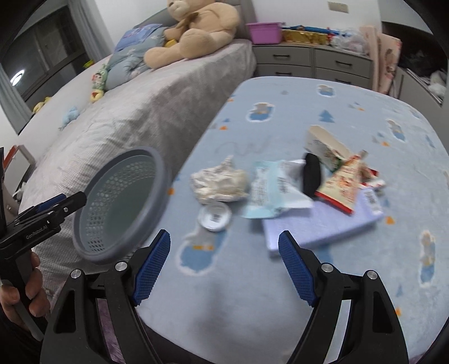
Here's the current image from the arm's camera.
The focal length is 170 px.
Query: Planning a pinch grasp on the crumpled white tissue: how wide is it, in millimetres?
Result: 51
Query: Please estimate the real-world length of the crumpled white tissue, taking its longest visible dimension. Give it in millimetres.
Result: 71
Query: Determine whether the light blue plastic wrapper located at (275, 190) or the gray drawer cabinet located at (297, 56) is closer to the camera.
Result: light blue plastic wrapper
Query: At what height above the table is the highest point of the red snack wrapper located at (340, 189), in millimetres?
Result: 45
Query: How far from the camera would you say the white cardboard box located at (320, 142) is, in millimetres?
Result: 217
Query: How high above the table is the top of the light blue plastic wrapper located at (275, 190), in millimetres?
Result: 47
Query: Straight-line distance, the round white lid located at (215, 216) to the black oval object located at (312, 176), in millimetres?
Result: 136
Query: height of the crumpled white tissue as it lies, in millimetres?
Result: 38
